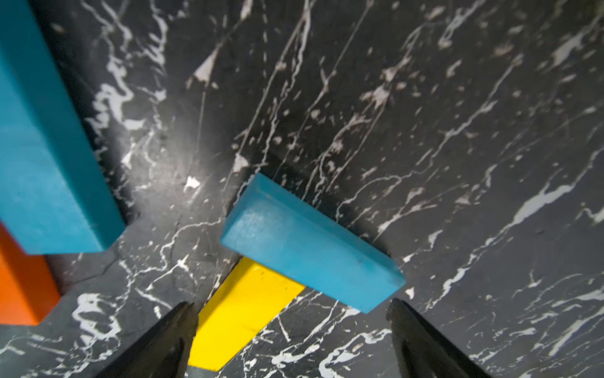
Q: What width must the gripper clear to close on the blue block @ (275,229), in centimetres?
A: Roughly 3.2 cm.
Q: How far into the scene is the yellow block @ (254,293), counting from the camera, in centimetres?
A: It's about 10.4 cm away.
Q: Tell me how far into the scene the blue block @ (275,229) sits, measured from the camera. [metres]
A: That's 0.085 m.
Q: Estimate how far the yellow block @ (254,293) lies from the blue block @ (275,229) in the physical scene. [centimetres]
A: Just about 3.9 cm.
